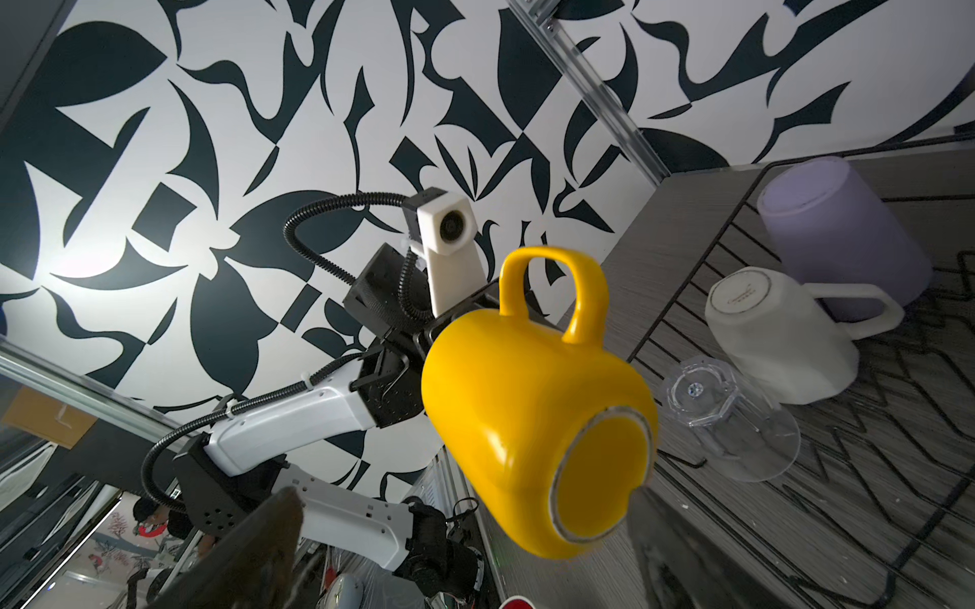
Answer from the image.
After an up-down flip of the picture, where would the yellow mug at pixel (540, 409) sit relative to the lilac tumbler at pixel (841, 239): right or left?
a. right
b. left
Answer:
b. left
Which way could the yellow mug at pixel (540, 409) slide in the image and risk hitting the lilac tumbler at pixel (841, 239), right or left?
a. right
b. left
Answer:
a. right
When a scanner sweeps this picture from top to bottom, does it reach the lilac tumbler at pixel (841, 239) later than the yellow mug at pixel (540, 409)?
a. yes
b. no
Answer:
b. no
